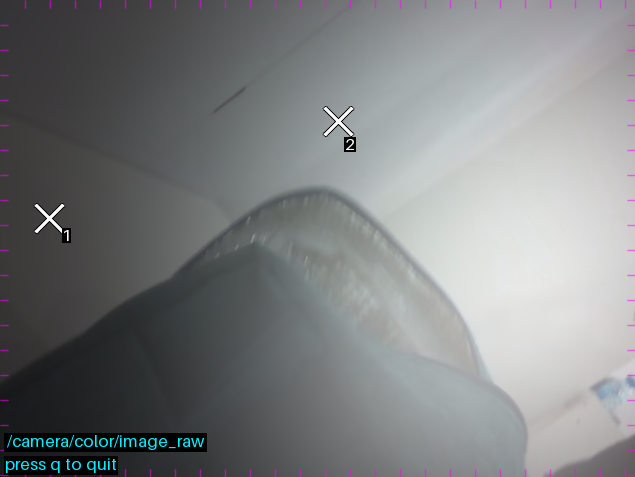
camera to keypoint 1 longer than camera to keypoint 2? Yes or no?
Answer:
No.
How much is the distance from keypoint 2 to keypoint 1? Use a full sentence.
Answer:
A string stretched from keypoint 2 to keypoint 1 would measure 0.497 m.
